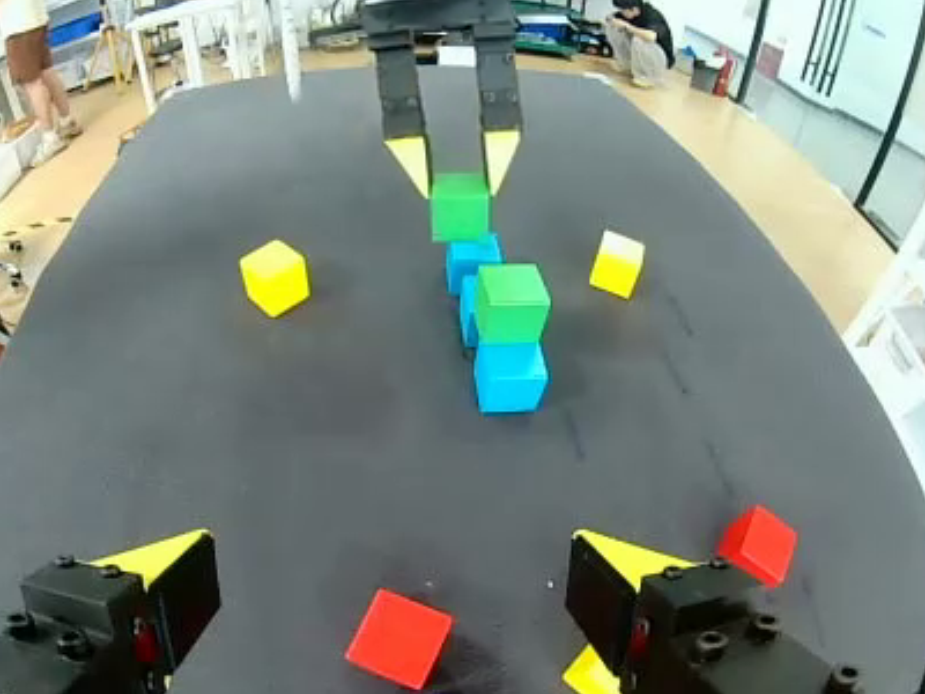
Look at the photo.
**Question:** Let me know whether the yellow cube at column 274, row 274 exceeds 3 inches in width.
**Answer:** No.

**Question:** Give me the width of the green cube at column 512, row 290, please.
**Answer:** Around 1.3 inches.

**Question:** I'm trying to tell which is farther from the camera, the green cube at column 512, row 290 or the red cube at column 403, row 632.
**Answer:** The green cube.

